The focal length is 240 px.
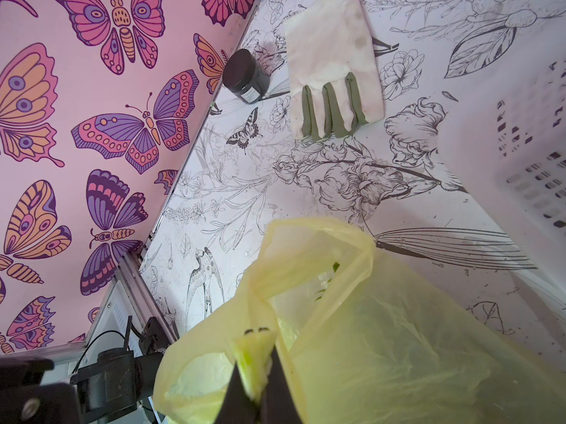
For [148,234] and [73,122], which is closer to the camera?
[73,122]

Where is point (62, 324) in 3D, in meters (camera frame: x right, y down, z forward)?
(-0.579, 0.275, 0.569)

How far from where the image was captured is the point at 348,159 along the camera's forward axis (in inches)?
13.65

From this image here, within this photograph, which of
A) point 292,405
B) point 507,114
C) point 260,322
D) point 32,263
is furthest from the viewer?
point 32,263

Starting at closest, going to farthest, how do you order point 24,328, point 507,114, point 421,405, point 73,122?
point 507,114
point 421,405
point 73,122
point 24,328

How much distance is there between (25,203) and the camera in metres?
0.414

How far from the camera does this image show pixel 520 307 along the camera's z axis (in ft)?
0.790

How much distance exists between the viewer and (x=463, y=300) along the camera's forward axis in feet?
0.854

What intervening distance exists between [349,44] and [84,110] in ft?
1.611

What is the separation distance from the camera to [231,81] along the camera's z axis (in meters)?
0.421

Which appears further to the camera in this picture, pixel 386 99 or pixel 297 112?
pixel 297 112

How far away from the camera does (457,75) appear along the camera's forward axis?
30.0 cm

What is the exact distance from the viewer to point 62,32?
360 mm

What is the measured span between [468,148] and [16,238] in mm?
720

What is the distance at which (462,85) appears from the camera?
0.295m

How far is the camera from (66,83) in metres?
0.389

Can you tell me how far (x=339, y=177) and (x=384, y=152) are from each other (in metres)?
0.062

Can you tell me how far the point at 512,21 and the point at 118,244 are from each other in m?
0.796

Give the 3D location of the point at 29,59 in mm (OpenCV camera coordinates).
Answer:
(-418, -235, 343)

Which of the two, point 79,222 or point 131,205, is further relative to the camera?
point 131,205

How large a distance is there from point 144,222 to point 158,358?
1.103 feet

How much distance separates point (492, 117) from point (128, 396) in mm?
528

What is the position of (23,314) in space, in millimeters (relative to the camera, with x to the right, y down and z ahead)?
(-600, 222, 489)
